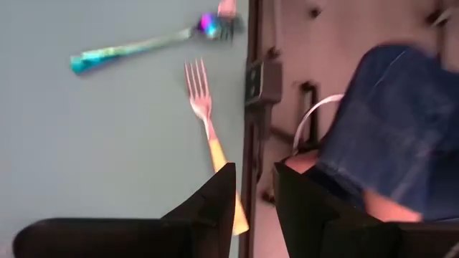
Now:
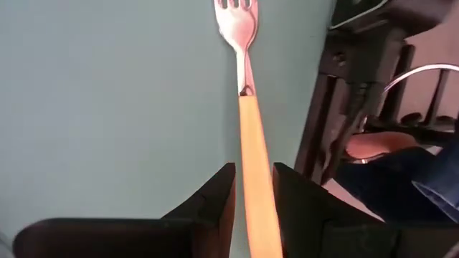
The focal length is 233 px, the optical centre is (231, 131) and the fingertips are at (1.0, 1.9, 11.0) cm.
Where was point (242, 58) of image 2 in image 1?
[207, 121]
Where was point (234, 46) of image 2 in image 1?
[202, 116]
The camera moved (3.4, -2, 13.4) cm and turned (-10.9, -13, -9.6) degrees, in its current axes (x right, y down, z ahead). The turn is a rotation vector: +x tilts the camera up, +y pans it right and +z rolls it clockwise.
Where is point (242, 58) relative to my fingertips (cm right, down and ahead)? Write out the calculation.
Same point in image 1: (207, 121)
Lens distortion: small
Without the rotation = (207, 121) rotated by (10.9, 13, 9.6) degrees = (266, 76)
Parallax in x = 266 - 242 = 24 px
Pixels from centre = 266 - 231 = 35 px
Depth = (focal length × move right - pixels from centre × move ahead) / parallax = (233 × 3.4 - 35 × 13.4) / 24 = (792.2 - 469) / 24 = 323.2 / 24 = 13.5 cm
Right of the camera = (x - centre x) × depth / focal length = (242 - 231) × 13.5 / 233 = 0.6 cm
Down from the camera = (y - centre y) × depth / focal length = (58 - 131) × 13.5 / 233 = -4.2 cm
From the fingertips = (right, down, depth) - fingertips = (0.6, -4.2, 13.5) - (1.0, 1.9, 11.0) = (-0.4, -6.1, 2.5) cm
Between the fingers? no
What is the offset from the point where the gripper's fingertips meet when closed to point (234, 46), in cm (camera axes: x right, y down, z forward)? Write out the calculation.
Same point in image 1: (202, 116)
Lens distortion: small
Without the rotation = (202, 116) rotated by (10.9, 13, 9.6) degrees = (262, 70)
Parallax in x = 262 - 234 = 28 px
Pixels from centre = 262 - 231 = 31 px
Depth = (focal length × move right - pixels from centre × move ahead) / parallax = (233 × 3.4 - 31 × 13.4) / 28 = (792.2 - 415.4) / 28 = 376.8 / 28 = 13.5 cm
Right of the camera = (x - centre x) × depth / focal length = (234 - 231) × 13.5 / 233 = 0.2 cm
Down from the camera = (y - centre y) × depth / focal length = (46 - 131) × 13.5 / 233 = -4.9 cm
From the fingertips = (right, down, depth) - fingertips = (0.2, -4.9, 13.5) - (1.0, 1.9, 11.0) = (-0.8, -6.8, 2.5) cm
Between the fingers? no
